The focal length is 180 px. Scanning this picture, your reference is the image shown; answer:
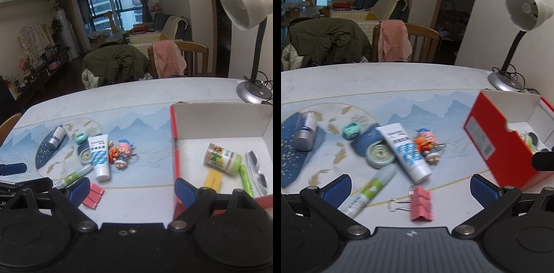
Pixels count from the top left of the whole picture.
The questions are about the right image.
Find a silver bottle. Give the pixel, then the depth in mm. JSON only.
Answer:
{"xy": [306, 131], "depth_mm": 284}

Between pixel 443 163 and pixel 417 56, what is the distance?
1.091m

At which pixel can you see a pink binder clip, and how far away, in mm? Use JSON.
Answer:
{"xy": [421, 204], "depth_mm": 258}

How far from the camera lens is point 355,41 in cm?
100.2

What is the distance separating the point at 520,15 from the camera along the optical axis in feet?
1.399

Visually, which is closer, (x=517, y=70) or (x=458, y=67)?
(x=458, y=67)

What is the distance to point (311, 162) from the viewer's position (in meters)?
0.285

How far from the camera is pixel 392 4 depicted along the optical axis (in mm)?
1637

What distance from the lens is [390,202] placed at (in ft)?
0.897

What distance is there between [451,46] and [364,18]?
1.852m

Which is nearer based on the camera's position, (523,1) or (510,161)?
(510,161)

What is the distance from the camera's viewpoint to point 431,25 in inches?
77.14

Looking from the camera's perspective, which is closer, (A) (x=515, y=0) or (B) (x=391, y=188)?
(B) (x=391, y=188)

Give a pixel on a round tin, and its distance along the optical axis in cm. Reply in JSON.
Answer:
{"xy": [380, 154], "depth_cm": 31.7}

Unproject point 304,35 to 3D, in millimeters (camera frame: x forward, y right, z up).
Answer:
(854, -694, 625)

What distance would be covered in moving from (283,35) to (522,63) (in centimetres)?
389.1

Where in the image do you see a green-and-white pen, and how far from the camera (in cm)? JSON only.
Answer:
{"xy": [371, 189], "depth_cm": 26.3}

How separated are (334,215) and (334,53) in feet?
4.124

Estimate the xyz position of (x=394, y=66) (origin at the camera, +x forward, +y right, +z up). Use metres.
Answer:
(0.593, -0.077, 0.237)

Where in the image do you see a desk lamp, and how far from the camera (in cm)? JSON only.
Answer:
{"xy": [504, 83], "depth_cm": 65.1}

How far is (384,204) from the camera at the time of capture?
270mm

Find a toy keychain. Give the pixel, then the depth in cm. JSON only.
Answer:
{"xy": [427, 144], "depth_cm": 33.4}

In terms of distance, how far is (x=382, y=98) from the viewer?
0.454m
